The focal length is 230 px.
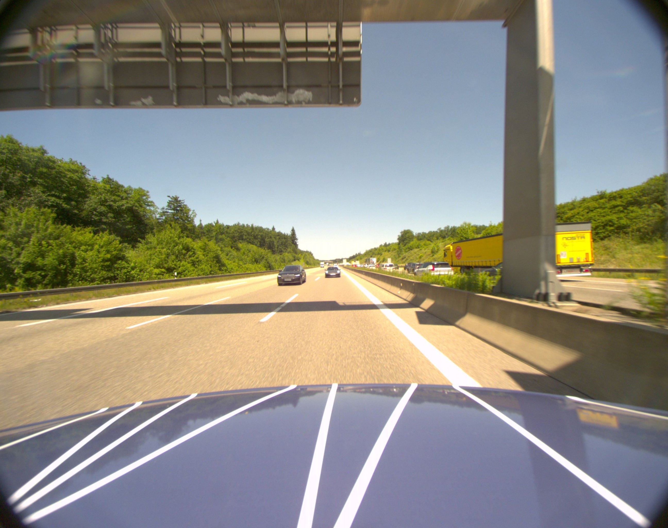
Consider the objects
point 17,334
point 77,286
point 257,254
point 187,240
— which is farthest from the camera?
point 257,254

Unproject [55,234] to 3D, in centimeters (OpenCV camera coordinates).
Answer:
(-1954, -224, 1634)

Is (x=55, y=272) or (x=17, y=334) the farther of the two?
(x=55, y=272)

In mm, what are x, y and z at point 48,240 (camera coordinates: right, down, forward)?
(-19200, -1715, 15673)

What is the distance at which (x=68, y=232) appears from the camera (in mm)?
17244

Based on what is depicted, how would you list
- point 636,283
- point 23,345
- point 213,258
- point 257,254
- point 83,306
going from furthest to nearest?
point 257,254
point 213,258
point 83,306
point 23,345
point 636,283

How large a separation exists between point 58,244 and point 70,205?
30.6m

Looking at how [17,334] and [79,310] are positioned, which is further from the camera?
[79,310]

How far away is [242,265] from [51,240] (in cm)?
2802

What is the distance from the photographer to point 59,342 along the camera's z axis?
5715mm

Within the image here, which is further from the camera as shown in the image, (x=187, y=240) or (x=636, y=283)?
(x=187, y=240)

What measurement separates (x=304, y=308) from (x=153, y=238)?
96.9ft

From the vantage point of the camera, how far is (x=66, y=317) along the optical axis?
887cm

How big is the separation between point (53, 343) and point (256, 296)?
25.3 feet

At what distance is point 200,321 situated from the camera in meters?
7.41

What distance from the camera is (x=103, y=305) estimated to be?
11795mm

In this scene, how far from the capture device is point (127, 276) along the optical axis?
65.5 feet

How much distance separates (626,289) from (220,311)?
10.3m

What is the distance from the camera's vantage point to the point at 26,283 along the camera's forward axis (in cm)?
1469

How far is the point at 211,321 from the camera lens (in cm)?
737

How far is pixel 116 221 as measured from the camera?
43.8m

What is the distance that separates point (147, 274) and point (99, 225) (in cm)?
3020

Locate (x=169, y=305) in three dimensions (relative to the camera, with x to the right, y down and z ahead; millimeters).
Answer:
(-7651, 1810, 10860)
